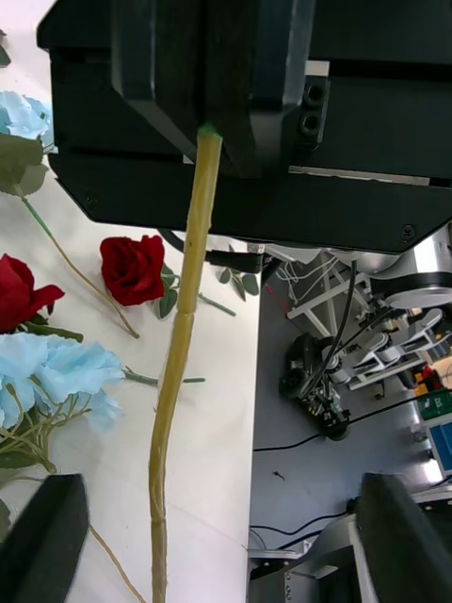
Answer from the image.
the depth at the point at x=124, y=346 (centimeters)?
I'd say 44.2 cm.
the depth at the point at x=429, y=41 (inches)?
Maybe 3.7 in.
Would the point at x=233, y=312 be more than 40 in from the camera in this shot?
Nope.
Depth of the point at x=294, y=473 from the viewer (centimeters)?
It's roughly 198.2 cm from the lens.
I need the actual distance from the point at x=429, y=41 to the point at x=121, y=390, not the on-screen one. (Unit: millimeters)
About 390 mm.
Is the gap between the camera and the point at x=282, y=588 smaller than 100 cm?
Yep.
